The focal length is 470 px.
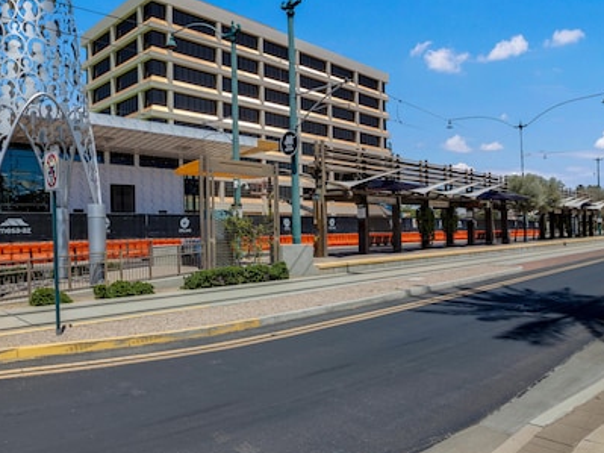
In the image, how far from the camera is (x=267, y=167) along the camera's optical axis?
1719 cm

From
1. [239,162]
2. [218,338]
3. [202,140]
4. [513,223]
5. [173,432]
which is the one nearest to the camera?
[173,432]

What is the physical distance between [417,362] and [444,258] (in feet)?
65.4

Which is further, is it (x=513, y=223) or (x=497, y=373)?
(x=513, y=223)

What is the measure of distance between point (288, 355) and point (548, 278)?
1355cm

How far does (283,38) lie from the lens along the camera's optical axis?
66.5 m

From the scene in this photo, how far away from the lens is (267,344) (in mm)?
7890

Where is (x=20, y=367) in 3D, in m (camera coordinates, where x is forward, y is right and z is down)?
(6.65, -4.13, 2.07)

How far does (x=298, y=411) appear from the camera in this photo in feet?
16.4

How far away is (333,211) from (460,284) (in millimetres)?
44769

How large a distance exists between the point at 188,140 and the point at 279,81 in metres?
36.1

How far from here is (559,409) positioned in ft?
16.3

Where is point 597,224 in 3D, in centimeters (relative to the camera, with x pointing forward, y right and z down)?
(8270, 4924, -13)

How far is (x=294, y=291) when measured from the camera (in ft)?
44.0

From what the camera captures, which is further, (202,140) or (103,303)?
(202,140)

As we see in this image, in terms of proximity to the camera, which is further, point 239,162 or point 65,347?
point 239,162

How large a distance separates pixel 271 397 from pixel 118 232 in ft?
79.1

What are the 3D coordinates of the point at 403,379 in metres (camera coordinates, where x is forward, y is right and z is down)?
(6.07, 1.28, 1.95)

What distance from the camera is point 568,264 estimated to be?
897 inches

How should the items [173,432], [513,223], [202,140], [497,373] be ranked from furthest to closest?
[513,223], [202,140], [497,373], [173,432]

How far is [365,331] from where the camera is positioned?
29.1 ft

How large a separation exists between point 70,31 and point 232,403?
14214 millimetres

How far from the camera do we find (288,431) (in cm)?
450
